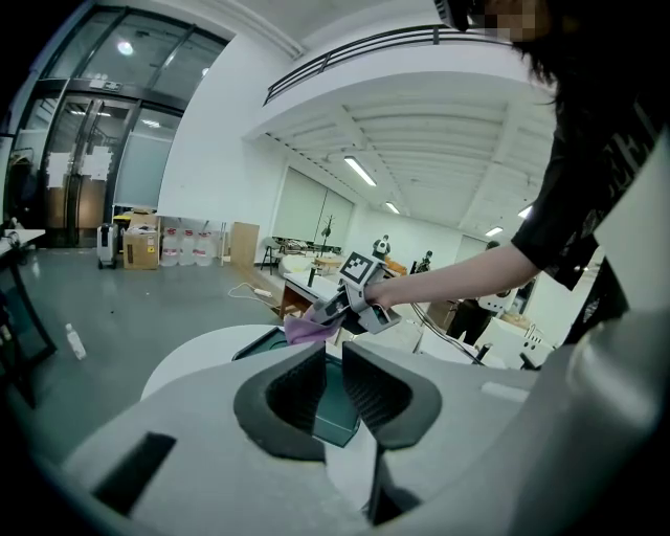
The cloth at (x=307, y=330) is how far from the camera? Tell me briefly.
About 0.3 metres.
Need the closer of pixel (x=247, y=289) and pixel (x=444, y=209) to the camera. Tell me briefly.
pixel (x=247, y=289)
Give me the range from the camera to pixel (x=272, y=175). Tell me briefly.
The depth is 3.1 metres.
